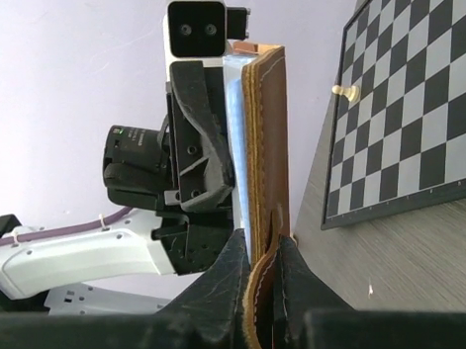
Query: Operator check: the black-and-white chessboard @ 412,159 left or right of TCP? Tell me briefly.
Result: Right, no doubt.
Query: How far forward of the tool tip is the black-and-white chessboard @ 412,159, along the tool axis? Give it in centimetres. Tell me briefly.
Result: 19.1 centimetres forward.
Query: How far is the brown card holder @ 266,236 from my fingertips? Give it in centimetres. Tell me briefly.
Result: 4.0 centimetres, roughly.
